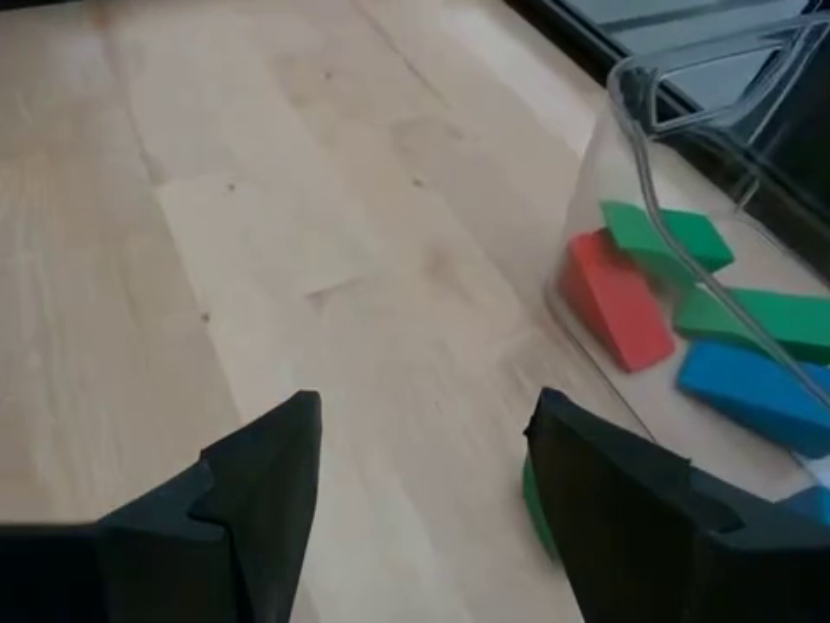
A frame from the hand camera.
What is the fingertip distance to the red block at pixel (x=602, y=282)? 17.3 cm.
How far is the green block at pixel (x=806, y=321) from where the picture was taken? 24.3 cm.
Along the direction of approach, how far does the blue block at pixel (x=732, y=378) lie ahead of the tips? 11.9 cm.
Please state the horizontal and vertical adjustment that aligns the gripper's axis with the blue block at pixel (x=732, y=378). 14.1 cm right, then 5.4 cm down.
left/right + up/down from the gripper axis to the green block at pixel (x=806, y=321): 17.6 cm right, then 3.2 cm down.
